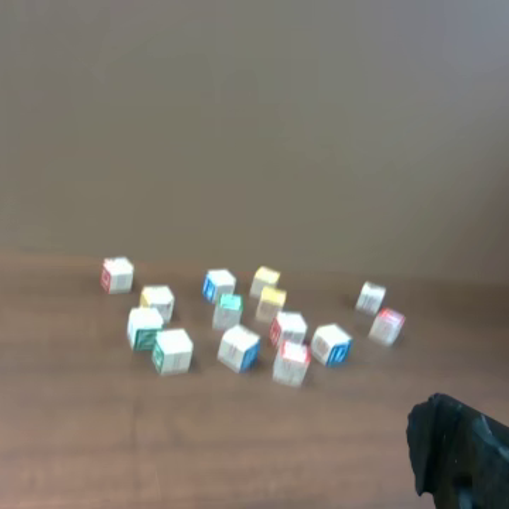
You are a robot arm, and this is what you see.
(1) Does the wooden cube seen at (239, 345) lie closer than 0.48 m to the tips of the claw? Write 1 for yes and 0 for no.
Solution: 1
(2) Does the blue-marked cube seen at (331, 344) lie closer than 0.21 m to the tips of the claw? Write 1 for yes and 0 for no.
Solution: 0
